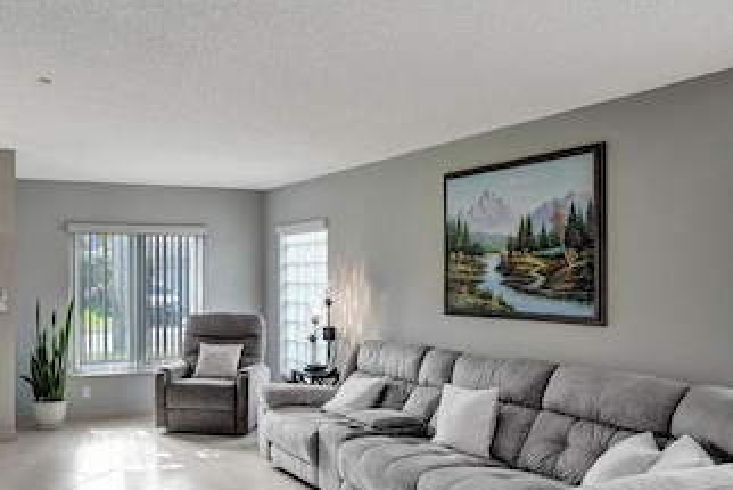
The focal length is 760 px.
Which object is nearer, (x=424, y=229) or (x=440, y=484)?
(x=440, y=484)

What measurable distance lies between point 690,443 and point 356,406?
260 cm

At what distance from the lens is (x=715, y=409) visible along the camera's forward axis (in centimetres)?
367

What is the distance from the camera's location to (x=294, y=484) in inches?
211

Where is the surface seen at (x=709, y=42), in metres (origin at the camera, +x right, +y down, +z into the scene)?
(1.46, -0.87, 3.68)

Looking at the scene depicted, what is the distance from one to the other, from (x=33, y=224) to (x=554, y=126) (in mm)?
5160

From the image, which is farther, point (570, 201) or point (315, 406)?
point (315, 406)

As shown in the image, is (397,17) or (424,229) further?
(424,229)

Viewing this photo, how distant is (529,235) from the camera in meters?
5.19

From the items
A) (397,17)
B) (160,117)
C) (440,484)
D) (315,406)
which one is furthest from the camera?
(315,406)

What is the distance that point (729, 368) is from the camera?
4075 millimetres

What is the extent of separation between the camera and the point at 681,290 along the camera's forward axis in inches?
170

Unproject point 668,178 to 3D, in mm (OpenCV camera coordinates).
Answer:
(1557, -339, 4396)

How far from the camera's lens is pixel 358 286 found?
23.1 ft

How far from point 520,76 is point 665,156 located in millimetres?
929

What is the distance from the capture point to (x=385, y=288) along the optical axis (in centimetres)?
664

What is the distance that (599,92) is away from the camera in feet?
14.9

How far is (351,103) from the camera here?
15.3ft

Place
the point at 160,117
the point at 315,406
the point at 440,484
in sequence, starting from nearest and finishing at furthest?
the point at 440,484 < the point at 160,117 < the point at 315,406

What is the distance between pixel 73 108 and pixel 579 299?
10.8 ft

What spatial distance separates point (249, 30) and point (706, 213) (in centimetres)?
251

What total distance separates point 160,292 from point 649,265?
17.4 ft

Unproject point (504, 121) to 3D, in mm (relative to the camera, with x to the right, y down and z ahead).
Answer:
(865, -796, 5266)
